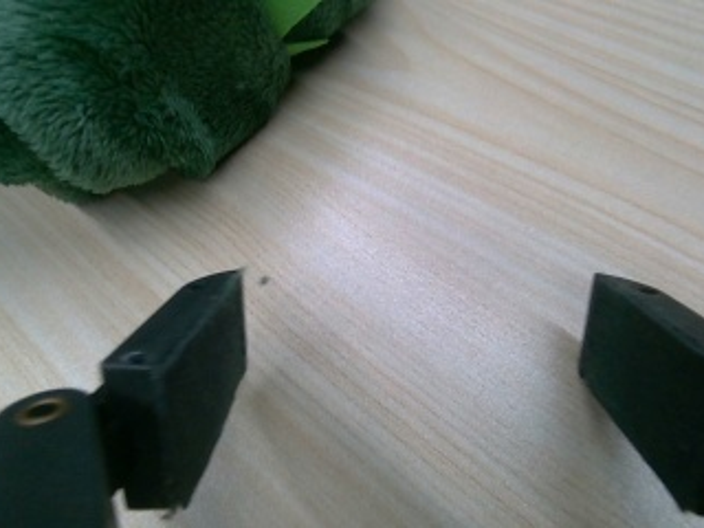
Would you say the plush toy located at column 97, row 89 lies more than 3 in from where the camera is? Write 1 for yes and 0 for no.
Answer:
1
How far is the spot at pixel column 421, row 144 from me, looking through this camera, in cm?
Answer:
~13.9 cm.
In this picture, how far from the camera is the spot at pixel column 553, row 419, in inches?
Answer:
~3.9 in.
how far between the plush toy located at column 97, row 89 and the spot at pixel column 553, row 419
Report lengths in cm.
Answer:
~12.3 cm.
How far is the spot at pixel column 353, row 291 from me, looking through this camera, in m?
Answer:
~0.119 m.
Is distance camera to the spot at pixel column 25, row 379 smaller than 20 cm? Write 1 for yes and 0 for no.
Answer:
1
